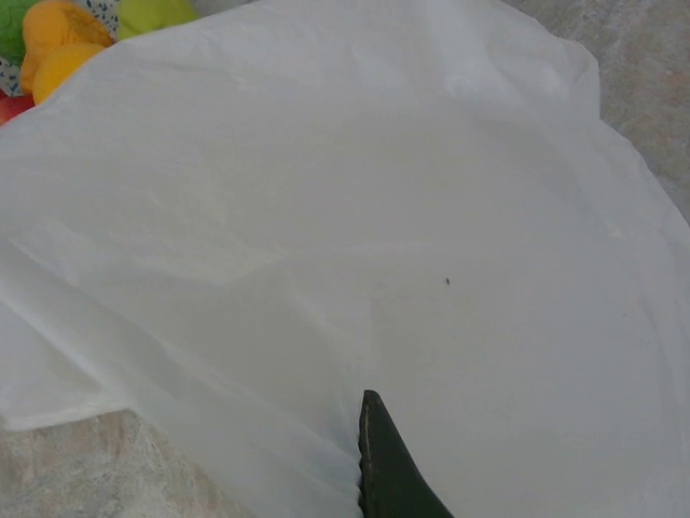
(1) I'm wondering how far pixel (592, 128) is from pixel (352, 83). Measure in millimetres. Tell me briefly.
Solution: Estimated: 159 mm.
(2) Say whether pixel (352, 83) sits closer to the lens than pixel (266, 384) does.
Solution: no
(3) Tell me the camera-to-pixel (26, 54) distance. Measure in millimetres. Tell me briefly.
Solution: Looks like 338 mm.
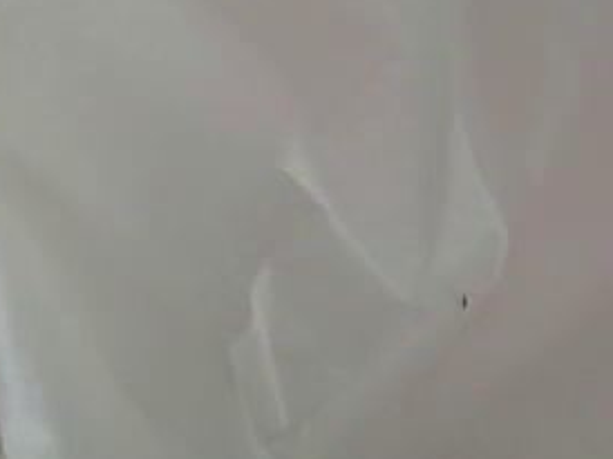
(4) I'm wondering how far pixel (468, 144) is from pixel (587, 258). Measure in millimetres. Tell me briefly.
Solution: Estimated: 50 mm.
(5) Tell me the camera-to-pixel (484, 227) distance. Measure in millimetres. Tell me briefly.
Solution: Looks like 277 mm.
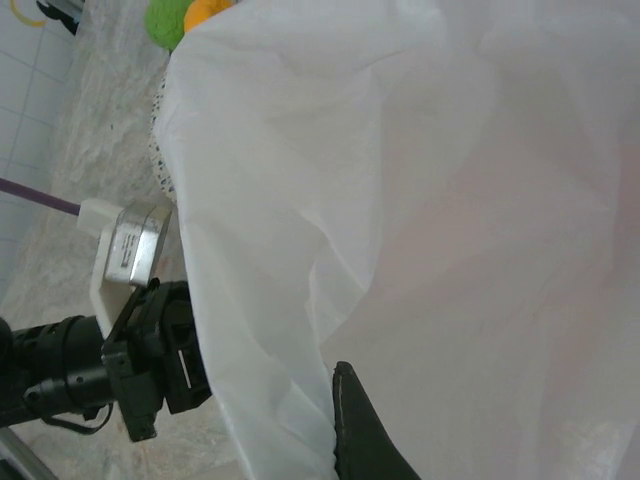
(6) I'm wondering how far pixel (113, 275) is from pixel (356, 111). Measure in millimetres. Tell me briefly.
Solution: Estimated: 170 mm.
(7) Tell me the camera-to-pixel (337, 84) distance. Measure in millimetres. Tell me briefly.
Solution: Looks like 238 mm.
